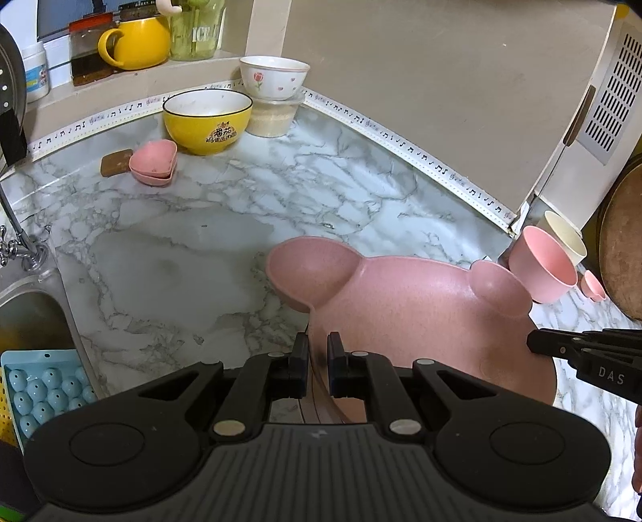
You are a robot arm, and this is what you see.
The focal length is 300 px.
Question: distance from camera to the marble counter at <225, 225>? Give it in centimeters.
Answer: 30.9 centimeters.

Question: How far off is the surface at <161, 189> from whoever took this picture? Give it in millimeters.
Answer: 329 millimeters.

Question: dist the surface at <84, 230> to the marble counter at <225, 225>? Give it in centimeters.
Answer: 17.2 centimeters.

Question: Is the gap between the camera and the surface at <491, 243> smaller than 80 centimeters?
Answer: Yep.

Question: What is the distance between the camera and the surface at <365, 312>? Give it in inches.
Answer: 8.0 inches.

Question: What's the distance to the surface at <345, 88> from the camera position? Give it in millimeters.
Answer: 415 millimeters.

